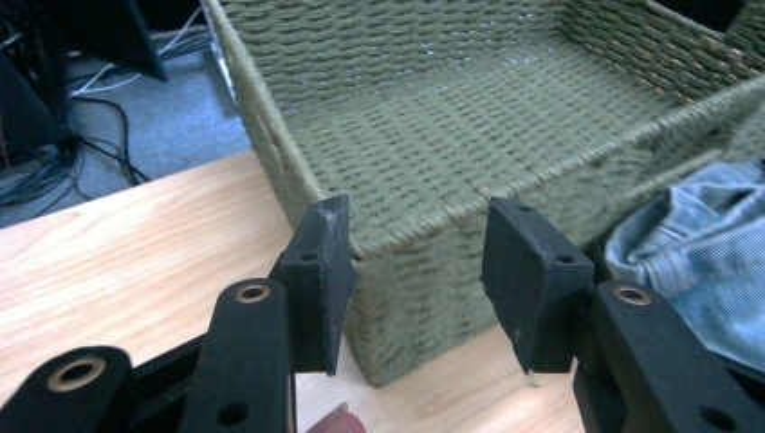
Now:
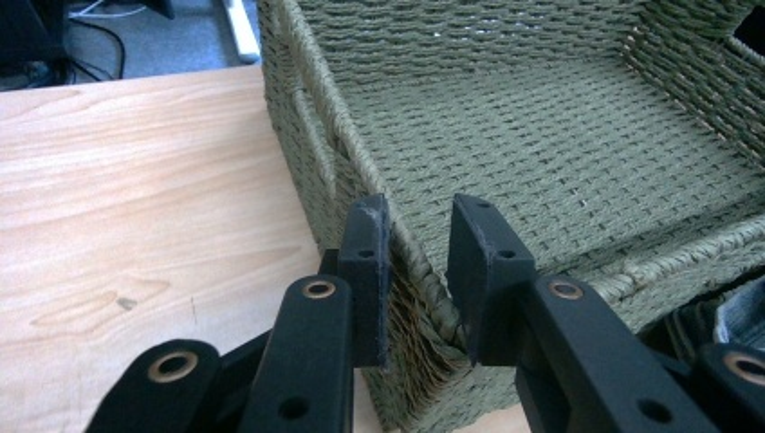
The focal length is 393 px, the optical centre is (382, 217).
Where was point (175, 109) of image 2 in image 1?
[174, 215]
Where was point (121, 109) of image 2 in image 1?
[121, 225]
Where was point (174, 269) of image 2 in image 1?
hidden
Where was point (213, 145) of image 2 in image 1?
[216, 250]
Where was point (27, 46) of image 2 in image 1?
[37, 132]
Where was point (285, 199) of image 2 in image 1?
hidden
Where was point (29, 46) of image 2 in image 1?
[38, 132]
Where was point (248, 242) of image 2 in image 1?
hidden
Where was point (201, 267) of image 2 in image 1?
hidden
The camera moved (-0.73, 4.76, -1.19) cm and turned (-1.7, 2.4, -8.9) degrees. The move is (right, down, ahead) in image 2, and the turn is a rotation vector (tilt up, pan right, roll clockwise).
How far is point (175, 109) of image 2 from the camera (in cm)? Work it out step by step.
Match in image 1: (174, 215)
Lens distortion: small
Without the rotation = (174, 215) rotated by (1.7, -2.4, 8.9) degrees = (156, 169)
Disparity in y = 169 − 109 = 60 px
Pixels from centre = 169 − 217 = -48 px
Depth = (focal length × move down − pixels from centre × move ahead) ÷ disparity = (393 × 4.76 − (-48) × (-1.19)) ÷ 60 = (1870.68 − 57.12) ÷ 60 = 1813.56 ÷ 60 = 30.2 cm
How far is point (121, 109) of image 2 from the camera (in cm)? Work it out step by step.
Match in image 1: (121, 225)
Lens distortion: small
Without the rotation = (121, 225) rotated by (1.7, -2.4, 8.9) degrees = (99, 170)
Disparity in y = 170 − 109 = 61 px
Pixels from centre = 170 − 217 = -47 px
Depth = (focal length × move down − pixels from centre × move ahead) ÷ disparity = (393 × 4.76 − (-47) × (-1.19)) ÷ 61 = (1870.68 − 55.93) ÷ 61 = 1814.75 ÷ 61 = 29.8 cm
